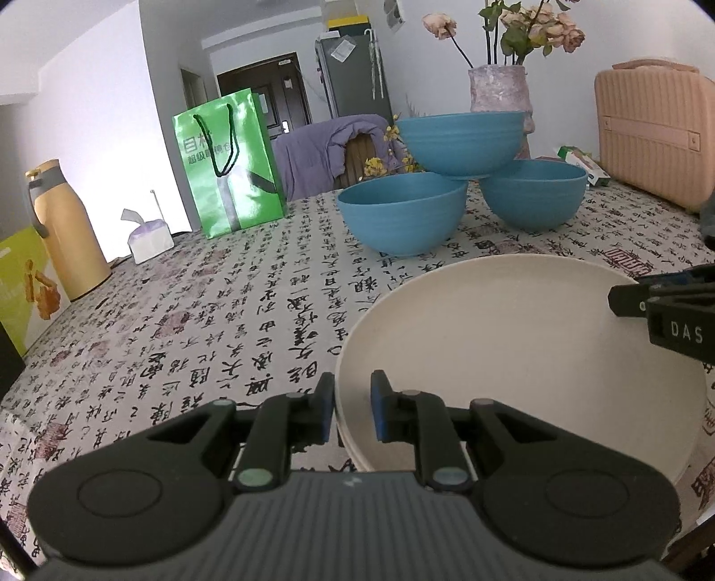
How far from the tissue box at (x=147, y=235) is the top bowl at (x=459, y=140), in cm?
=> Roughly 68.3 centimeters.
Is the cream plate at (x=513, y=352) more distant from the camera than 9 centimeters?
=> yes
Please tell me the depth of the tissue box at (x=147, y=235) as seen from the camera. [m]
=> 0.656 meters or so.
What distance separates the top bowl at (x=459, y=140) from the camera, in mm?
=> Roughly 301 millimeters.
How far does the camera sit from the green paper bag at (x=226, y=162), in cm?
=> 61.2 centimeters, roughly.
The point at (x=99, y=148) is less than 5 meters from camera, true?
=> yes
